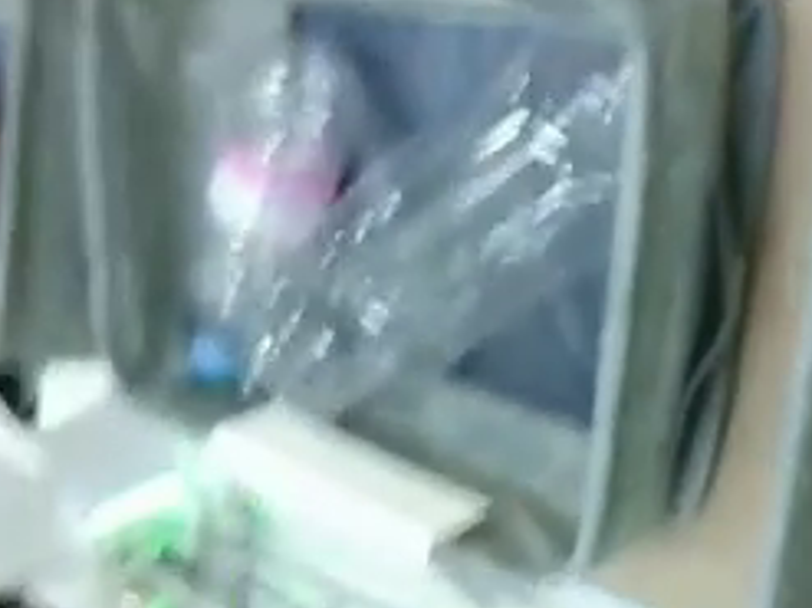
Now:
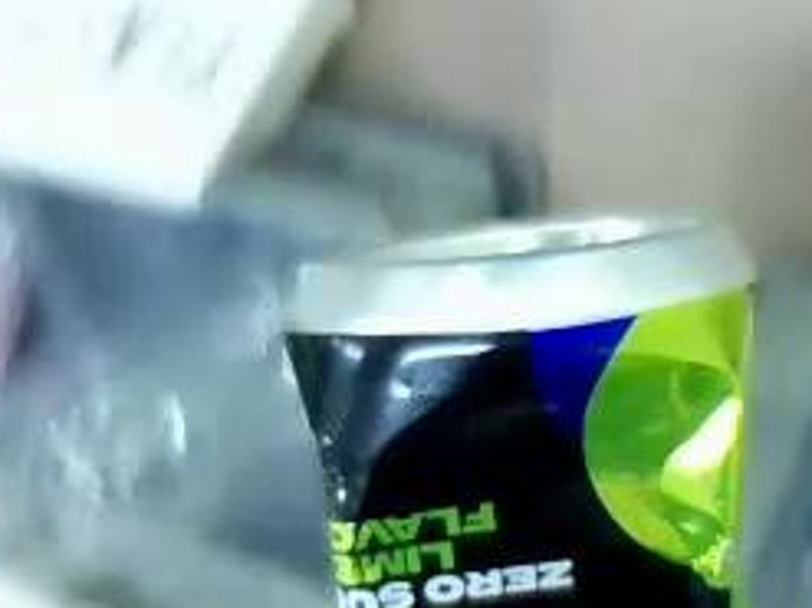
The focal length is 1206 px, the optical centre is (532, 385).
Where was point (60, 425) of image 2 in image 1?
[366, 286]
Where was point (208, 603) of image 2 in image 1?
[483, 446]
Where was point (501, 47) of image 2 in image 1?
out of view
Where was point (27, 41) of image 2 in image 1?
out of view
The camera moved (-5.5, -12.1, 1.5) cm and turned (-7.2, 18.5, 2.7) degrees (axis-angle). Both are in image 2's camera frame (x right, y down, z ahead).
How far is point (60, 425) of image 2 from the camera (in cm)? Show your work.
Match in image 1: (366, 286)
Lens distortion: too large to triangulate
Estimated depth: about 47.6 cm
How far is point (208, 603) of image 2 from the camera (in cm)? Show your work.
Match in image 1: (483, 446)
Lens distortion: too large to triangulate
Estimated depth: about 47.3 cm
